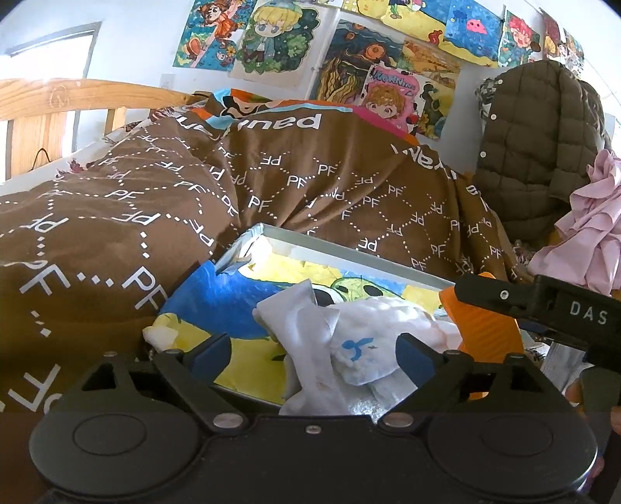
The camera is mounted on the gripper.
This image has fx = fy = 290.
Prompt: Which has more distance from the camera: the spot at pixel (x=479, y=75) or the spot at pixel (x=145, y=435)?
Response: the spot at pixel (x=479, y=75)

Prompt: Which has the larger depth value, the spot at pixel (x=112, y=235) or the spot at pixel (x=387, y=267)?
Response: the spot at pixel (x=387, y=267)

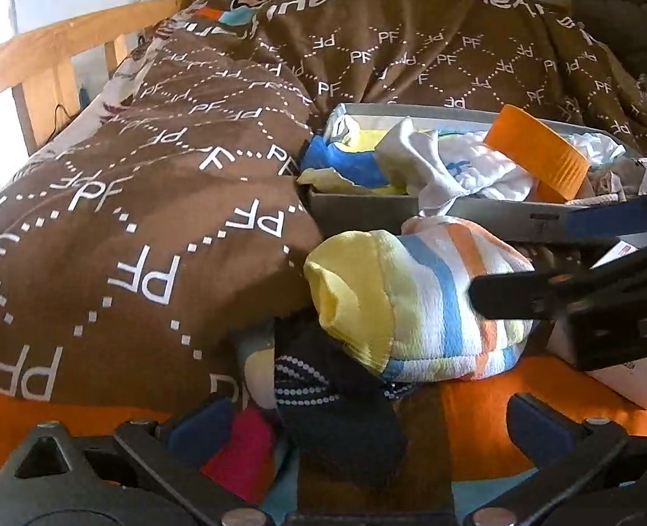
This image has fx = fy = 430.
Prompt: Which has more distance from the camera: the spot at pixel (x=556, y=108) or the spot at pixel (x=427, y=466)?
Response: the spot at pixel (x=556, y=108)

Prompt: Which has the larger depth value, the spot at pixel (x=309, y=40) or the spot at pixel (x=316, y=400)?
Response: the spot at pixel (x=309, y=40)

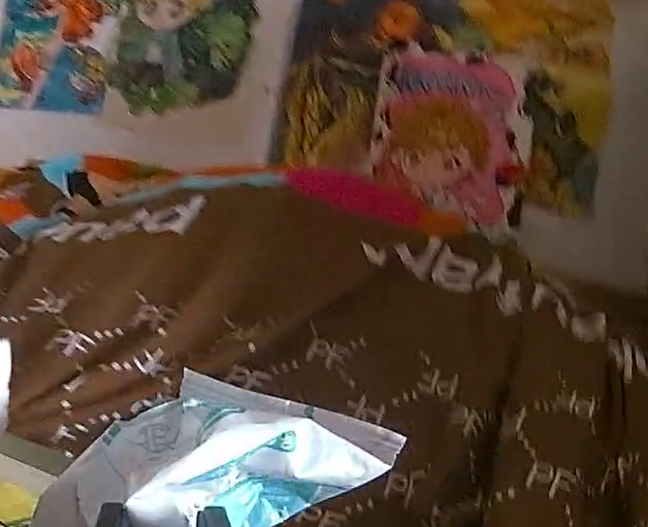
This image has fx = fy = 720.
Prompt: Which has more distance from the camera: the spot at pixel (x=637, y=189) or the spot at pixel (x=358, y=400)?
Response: the spot at pixel (x=637, y=189)

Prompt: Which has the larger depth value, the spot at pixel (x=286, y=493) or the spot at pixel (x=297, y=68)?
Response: the spot at pixel (x=297, y=68)

